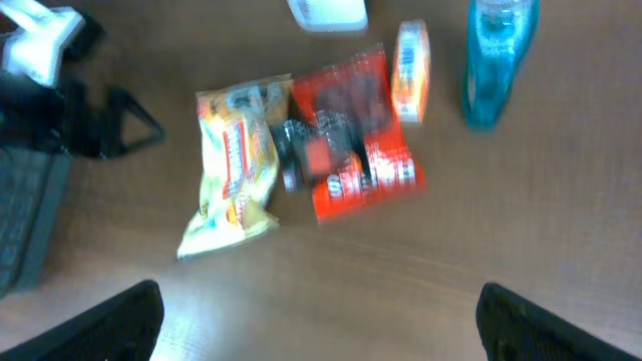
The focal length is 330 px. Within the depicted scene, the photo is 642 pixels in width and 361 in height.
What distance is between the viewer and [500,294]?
0.277ft

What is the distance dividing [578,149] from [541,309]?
0.931 ft

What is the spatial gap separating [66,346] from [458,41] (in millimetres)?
387

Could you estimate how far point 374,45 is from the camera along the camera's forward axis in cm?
37.6

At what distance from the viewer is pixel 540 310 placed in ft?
0.243

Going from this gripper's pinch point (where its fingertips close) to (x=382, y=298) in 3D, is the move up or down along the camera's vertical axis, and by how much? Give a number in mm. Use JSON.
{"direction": "down", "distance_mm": 83}

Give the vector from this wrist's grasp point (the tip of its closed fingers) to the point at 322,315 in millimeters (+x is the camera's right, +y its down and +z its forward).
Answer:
(5, 108, 245)

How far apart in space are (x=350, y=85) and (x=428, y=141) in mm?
100

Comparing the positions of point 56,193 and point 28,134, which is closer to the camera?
point 28,134

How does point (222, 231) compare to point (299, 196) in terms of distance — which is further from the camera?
point (299, 196)

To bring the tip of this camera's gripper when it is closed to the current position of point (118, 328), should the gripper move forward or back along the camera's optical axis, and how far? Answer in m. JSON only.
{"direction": "back", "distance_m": 0.019}

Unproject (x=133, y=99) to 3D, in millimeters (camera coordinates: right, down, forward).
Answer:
(-170, -73, 298)

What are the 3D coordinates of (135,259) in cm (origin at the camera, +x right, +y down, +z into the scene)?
(-24.9, 10.9, 44.2)

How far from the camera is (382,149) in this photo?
31.8 cm

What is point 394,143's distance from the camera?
31.9cm

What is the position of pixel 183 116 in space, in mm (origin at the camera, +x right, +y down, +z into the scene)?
(-191, -89, 460)

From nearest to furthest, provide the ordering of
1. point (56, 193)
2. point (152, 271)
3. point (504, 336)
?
point (504, 336) < point (152, 271) < point (56, 193)

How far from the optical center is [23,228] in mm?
468

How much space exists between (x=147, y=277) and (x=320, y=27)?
39.2 centimetres

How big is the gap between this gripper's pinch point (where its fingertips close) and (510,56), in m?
0.197

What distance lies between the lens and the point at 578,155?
0.940 feet

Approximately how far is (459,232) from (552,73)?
0.571 feet

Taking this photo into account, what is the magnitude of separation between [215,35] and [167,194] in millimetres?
236

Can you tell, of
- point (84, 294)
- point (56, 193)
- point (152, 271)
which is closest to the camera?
point (152, 271)

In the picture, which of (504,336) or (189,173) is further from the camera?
(189,173)

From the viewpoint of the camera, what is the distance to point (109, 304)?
75mm

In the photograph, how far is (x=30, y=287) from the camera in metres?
0.495
